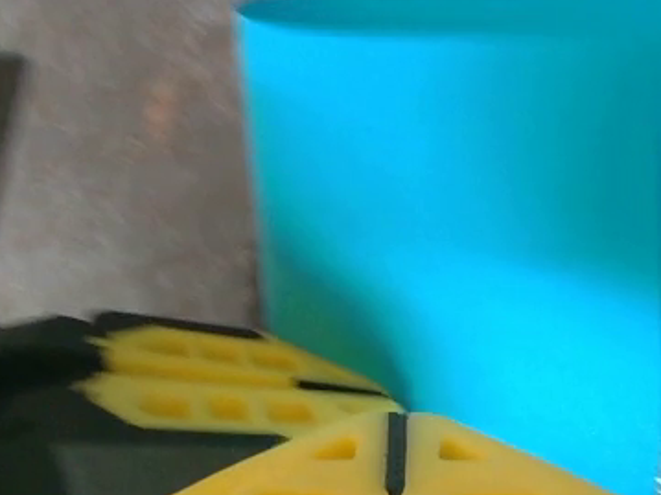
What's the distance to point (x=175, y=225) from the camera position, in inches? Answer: It's 8.0 in away.
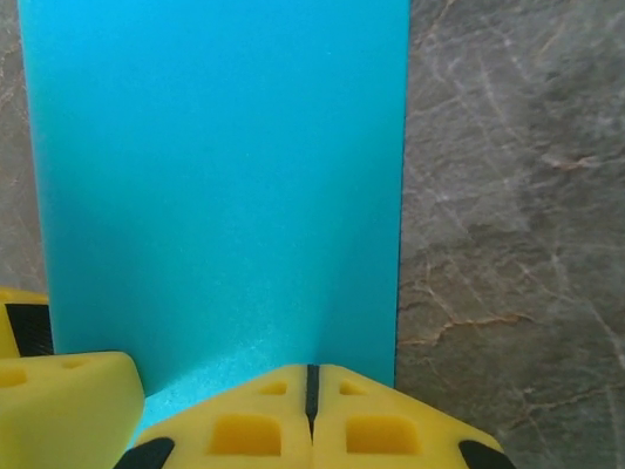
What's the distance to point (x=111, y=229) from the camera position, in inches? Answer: It's 4.1 in away.
